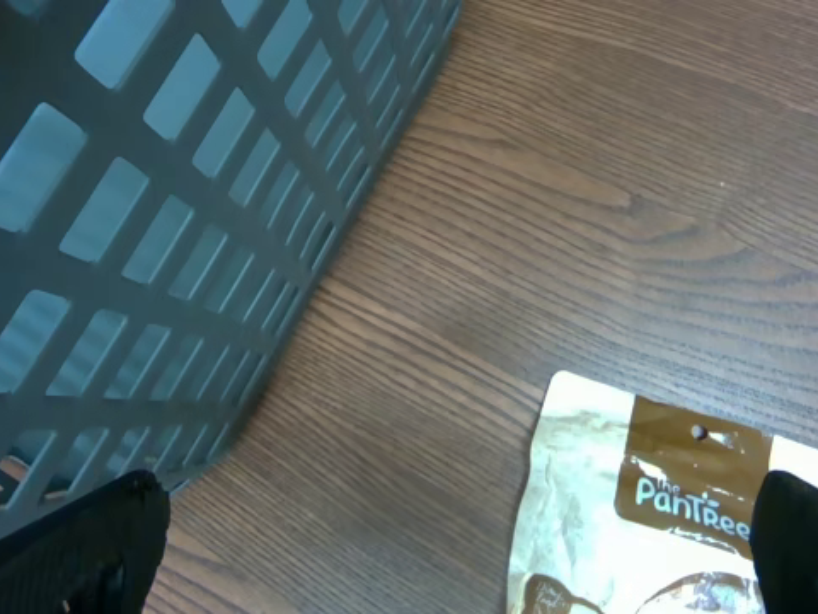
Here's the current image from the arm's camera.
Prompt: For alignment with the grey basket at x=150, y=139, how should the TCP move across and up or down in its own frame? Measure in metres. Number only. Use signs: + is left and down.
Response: +0.075, -0.050

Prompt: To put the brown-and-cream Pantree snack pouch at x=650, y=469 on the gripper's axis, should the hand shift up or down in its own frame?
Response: down

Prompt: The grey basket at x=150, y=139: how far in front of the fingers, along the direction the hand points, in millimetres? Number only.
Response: 73

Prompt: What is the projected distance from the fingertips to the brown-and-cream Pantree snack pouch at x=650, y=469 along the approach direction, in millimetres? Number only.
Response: 133

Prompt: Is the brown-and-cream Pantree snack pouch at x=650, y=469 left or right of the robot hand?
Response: right

